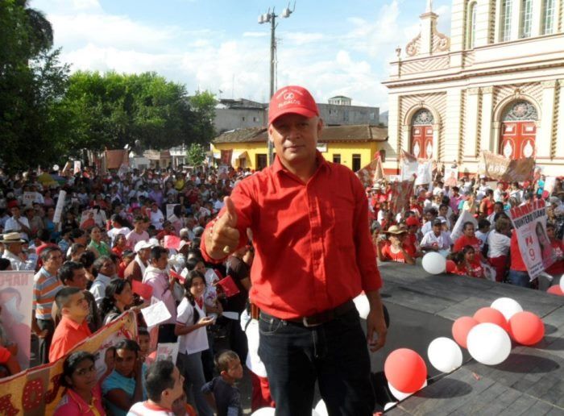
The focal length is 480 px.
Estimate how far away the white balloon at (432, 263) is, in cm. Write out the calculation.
Edge pixels: (421, 263), (446, 263)
Real span: about 33.4 cm
Span in the image = 446 - 421 = 25 px
Distance from the camera = focal length * real span / span in the image = 480 * 33.4 / 25 = 641.3 cm
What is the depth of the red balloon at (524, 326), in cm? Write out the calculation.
Edge pixels: (509, 328), (545, 328)
Real span: about 29.9 cm
Span in the image = 545 - 509 = 36 px
Distance from the camera = focal length * real span / span in the image = 480 * 29.9 / 36 = 398.7 cm
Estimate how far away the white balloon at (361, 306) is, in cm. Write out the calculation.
Edge pixels: (357, 295), (366, 319)
Real span: about 26.0 cm
Span in the image = sqrt((366 - 357)^2 + (319 - 295)^2) = 26 px
Distance from the camera = focal length * real span / span in the image = 480 * 26.0 / 26 = 480.0 cm
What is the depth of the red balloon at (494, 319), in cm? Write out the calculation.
Edge pixels: (473, 316), (508, 326)
Real span: about 33.2 cm
Span in the image = sqrt((508 - 473)^2 + (326 - 316)^2) = 36 px
Distance from the camera = focal length * real span / span in the image = 480 * 33.2 / 36 = 442.7 cm
